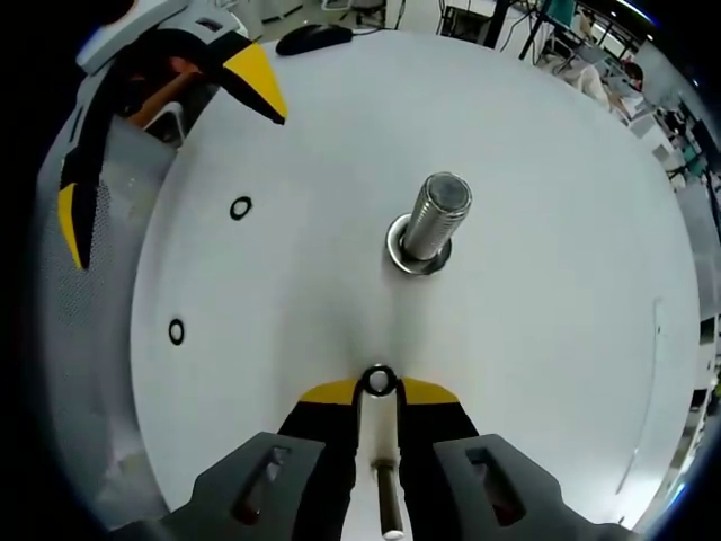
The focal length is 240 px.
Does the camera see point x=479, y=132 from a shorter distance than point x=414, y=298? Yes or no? no
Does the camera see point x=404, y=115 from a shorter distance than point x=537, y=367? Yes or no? no
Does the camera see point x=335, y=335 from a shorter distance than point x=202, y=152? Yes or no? yes
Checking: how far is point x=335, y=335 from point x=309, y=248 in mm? 52 millimeters
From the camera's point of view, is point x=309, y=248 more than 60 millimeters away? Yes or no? yes
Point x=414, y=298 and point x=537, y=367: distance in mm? 99 millimeters
